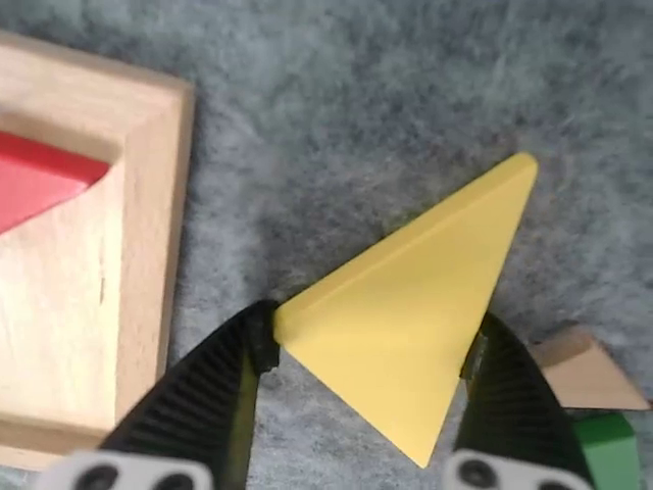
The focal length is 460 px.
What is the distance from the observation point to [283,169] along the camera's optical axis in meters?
0.097

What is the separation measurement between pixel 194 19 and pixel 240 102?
0.63 inches

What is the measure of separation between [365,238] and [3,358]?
0.351 ft

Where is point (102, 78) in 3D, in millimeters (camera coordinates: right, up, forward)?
(-43, 31, 84)

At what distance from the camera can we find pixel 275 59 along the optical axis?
86mm

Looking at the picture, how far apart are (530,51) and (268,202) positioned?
59 mm

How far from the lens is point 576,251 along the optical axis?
10.6cm

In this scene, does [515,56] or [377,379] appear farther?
[377,379]

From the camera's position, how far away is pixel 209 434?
3.26 inches

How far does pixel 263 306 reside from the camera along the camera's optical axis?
0.110 m

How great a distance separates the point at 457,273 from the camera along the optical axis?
0.334 feet

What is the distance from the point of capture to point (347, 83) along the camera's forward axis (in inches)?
3.46

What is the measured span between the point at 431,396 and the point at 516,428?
4.0 cm

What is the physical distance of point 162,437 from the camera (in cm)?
8.0

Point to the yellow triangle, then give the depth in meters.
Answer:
[414, 337], 0.112 meters

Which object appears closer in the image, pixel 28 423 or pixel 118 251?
pixel 118 251

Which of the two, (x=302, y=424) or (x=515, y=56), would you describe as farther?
(x=302, y=424)

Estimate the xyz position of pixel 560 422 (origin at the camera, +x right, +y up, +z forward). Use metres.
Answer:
(0.041, -0.032, 0.084)
